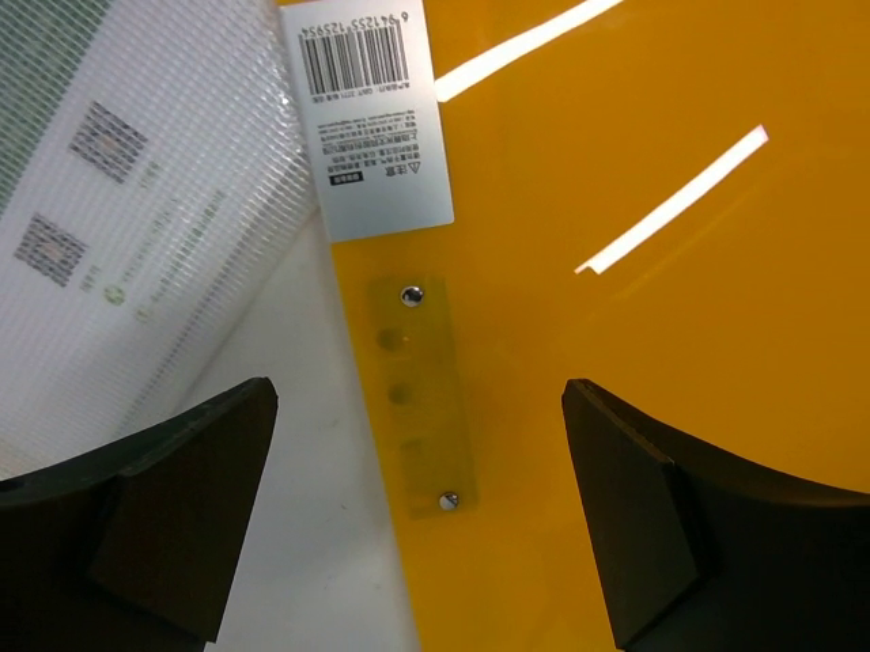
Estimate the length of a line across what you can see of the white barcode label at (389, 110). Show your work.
Physical size ≈ 4.2 cm
Edge pixels: (301, 125), (438, 103)
Size in pixels = √((438 − 301)² + (125 − 103)²) = 139 px
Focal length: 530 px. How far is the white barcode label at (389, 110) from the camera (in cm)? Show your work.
Distance = focal length × physical size / size in pixels = 530 × 4.2 / 139 = 16.0 cm
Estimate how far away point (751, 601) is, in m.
0.06
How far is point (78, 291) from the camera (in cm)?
19.4
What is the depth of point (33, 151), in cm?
17.7
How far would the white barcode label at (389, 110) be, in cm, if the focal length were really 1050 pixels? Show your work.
Distance = focal length × physical size / size in pixels = 1050 × 4.2 / 139 = 31.7 cm
